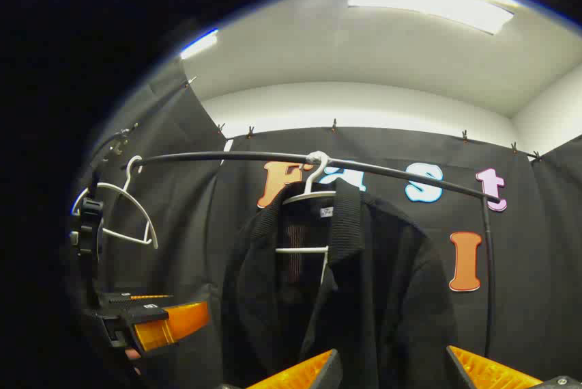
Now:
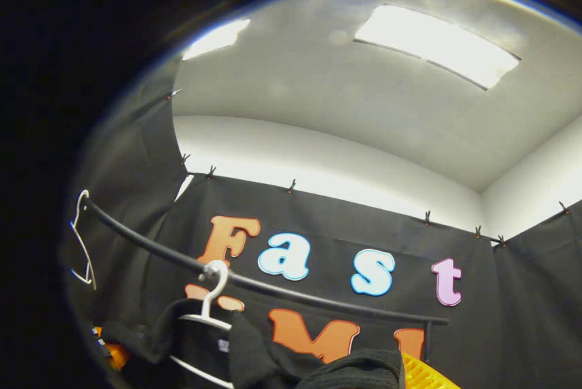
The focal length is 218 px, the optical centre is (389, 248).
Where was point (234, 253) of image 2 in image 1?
hidden
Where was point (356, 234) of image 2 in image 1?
[403, 152]
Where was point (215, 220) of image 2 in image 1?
[268, 166]
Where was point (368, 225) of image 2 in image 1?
[412, 145]
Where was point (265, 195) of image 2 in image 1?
[309, 136]
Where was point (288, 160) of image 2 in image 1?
[321, 107]
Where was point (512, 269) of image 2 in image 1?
[550, 179]
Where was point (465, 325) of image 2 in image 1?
[514, 230]
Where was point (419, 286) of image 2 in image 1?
[467, 192]
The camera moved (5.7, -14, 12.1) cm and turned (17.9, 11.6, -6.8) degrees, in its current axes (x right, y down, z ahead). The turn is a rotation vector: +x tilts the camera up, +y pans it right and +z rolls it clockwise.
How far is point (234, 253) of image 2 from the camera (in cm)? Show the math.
Same point in image 1: hidden, so can't triangulate
Estimated depth ~ 81.6 cm
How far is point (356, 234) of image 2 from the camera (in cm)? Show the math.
Same point in image 1: (403, 152)
Lens distortion: too large to triangulate
Estimated depth ~ 108.5 cm
